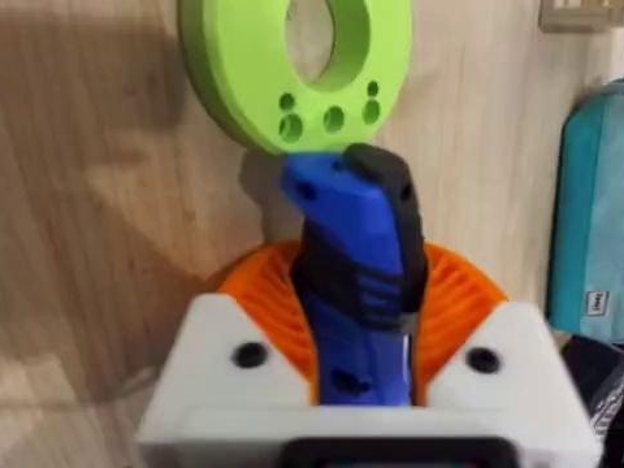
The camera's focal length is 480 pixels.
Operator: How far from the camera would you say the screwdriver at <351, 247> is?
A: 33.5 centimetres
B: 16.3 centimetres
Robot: B
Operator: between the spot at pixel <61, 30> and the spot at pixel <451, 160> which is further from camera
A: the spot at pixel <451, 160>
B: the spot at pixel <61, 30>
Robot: A
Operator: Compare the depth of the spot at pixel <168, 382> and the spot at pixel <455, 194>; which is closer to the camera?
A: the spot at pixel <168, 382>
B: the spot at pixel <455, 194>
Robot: A
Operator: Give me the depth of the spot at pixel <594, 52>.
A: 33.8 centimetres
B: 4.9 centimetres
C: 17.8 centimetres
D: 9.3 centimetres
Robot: A
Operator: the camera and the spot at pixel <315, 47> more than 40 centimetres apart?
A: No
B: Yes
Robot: A
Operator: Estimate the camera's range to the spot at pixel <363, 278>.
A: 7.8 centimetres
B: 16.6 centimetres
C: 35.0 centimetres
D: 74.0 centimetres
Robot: B
